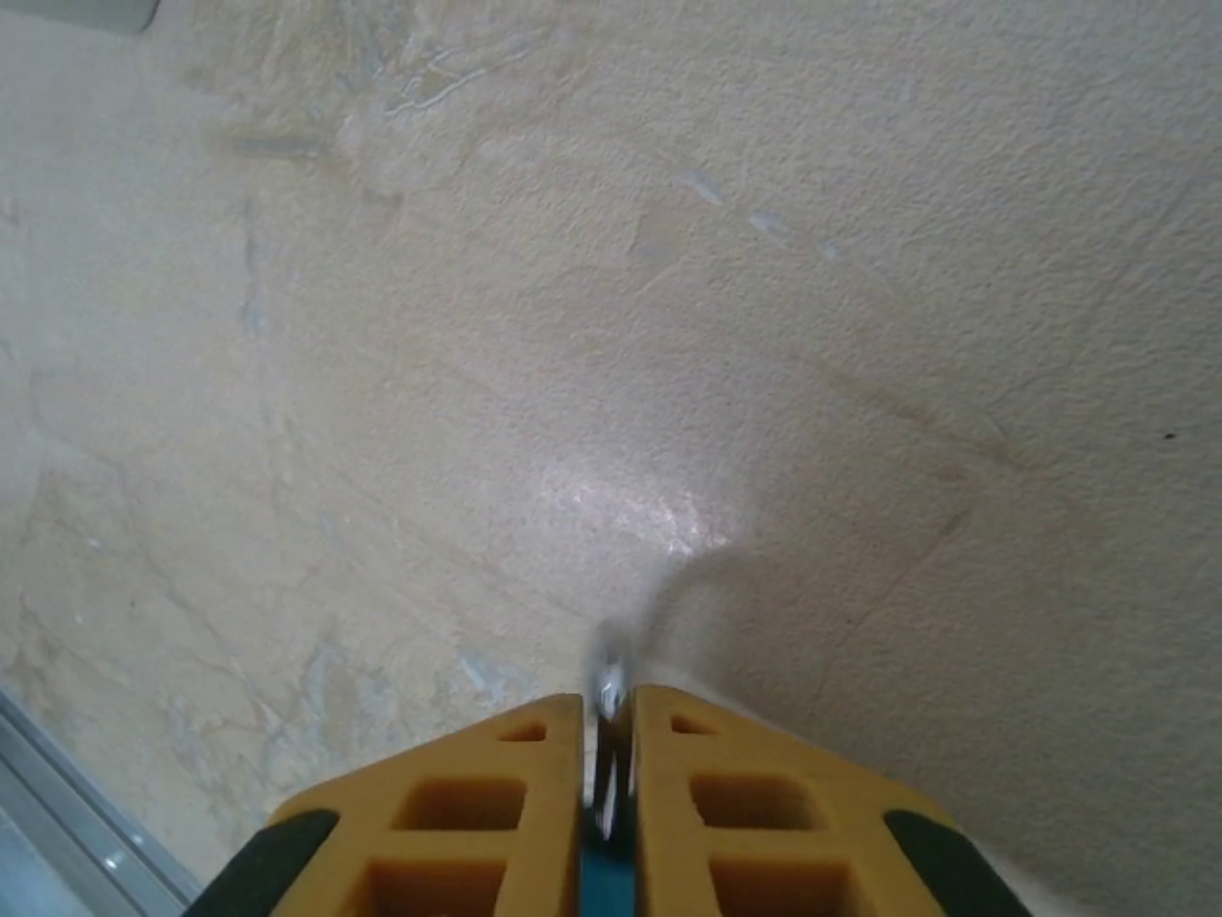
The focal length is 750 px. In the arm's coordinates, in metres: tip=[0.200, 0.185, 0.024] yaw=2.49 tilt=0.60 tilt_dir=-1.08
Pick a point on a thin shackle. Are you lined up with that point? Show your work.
Thin shackle: at (611, 677)
Where the gripper would land if lowered straight down: (672, 669)
Gap right in the picture ~ -0.011 m
Gap up in the picture ~ -0.006 m
Picture right, in the arm's axes = (cos(yaw), sin(yaw)) = (cos(2.49), sin(2.49)) = (-0.795, 0.606)
Picture up, in the arm's axes = (-sin(yaw), cos(yaw)) = (-0.606, -0.795)
Move = gap right * picture right + gap up * picture up = -0.011 * (-0.795, 0.606) + (-0.006) * (-0.606, -0.795) = (0.012, -0.002) m
Target = tip + move = (0.200, 0.185) + (0.012, -0.002) = (0.212, 0.183) m
Distance to move = sqrt(0.012**2 + (-0.002)**2) = 0.012 m
Lined up (within 0.02 m)? 0.012 < 0.02, so yes
